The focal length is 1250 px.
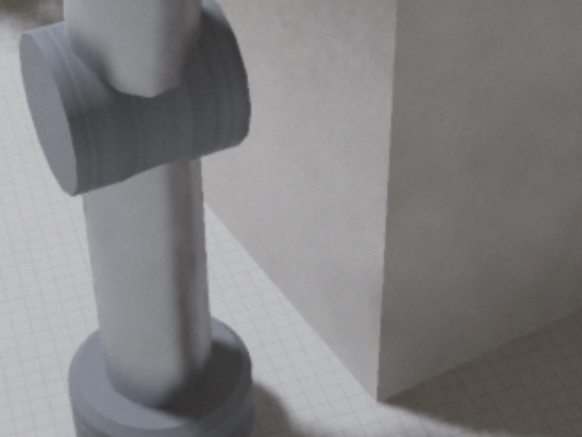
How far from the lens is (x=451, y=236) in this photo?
502mm

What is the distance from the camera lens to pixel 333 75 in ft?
1.549

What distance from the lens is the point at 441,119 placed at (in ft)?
1.508

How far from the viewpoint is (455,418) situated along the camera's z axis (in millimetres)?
534

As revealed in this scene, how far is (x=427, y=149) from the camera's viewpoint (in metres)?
0.465

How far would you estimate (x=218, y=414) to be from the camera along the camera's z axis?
49.1 centimetres

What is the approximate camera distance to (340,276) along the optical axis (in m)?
0.528

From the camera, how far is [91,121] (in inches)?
15.33
